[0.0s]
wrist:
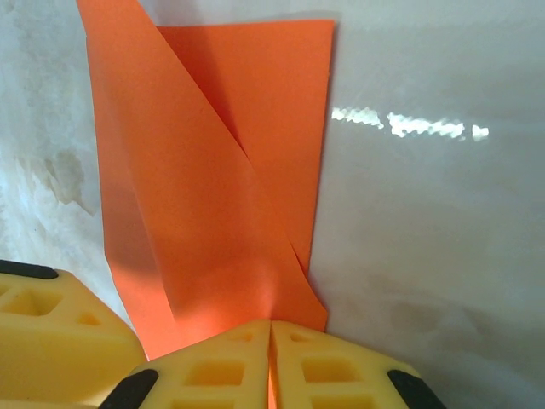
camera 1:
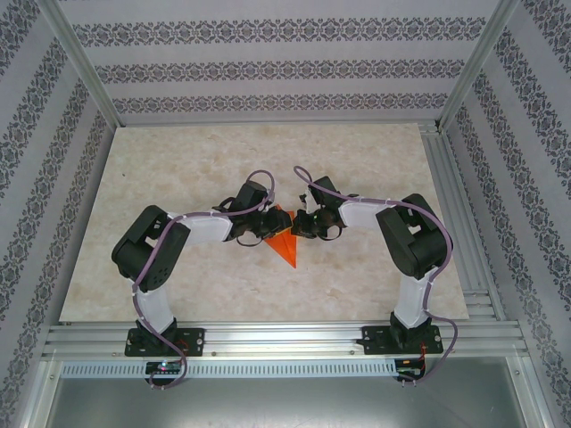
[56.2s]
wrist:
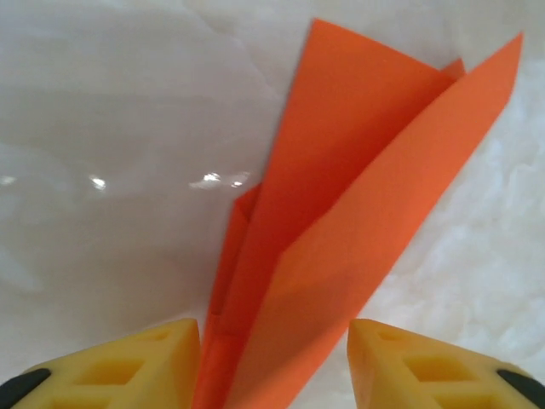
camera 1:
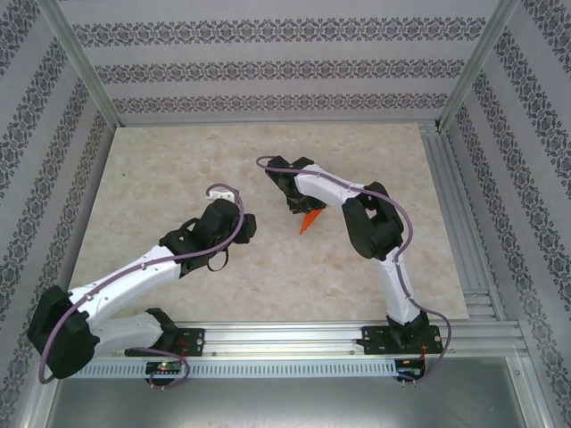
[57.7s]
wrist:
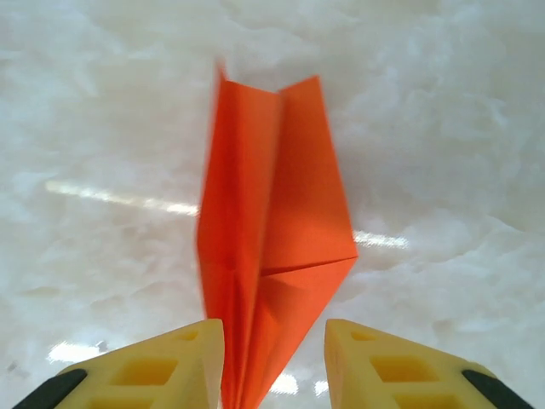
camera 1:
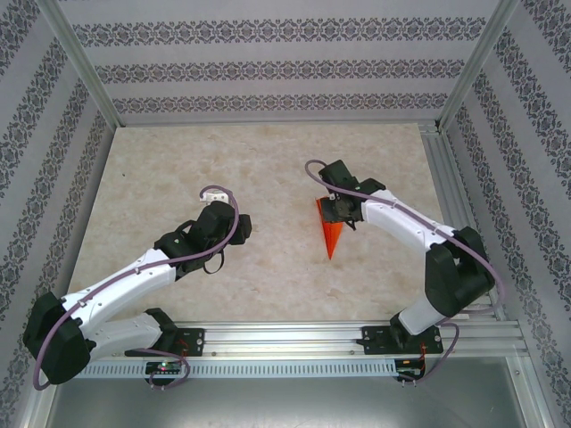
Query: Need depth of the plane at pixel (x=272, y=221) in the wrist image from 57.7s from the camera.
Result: 0.186 m
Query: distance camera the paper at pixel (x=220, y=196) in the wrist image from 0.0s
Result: 0.087 m
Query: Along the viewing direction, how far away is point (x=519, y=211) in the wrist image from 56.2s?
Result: 0.148 m
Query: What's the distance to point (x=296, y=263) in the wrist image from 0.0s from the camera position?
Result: 0.080 m
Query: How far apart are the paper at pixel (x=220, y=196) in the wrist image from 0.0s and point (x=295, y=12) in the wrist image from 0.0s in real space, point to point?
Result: 0.045 m
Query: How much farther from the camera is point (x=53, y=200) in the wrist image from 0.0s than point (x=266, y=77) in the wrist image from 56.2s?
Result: 0.067 m
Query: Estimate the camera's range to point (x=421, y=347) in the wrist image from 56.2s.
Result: 0.072 m
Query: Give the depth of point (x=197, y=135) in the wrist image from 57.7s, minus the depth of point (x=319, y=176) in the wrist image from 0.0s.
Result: 0.112 m
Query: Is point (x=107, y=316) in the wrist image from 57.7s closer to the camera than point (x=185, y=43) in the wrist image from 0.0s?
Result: no
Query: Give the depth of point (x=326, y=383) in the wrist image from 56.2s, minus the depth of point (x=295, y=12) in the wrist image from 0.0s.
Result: 0.061 m
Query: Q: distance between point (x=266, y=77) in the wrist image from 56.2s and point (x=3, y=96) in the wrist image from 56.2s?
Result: 0.066 m
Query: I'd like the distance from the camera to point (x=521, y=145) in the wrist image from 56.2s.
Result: 0.141 m
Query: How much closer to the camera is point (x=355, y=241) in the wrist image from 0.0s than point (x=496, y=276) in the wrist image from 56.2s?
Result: 0.079 m
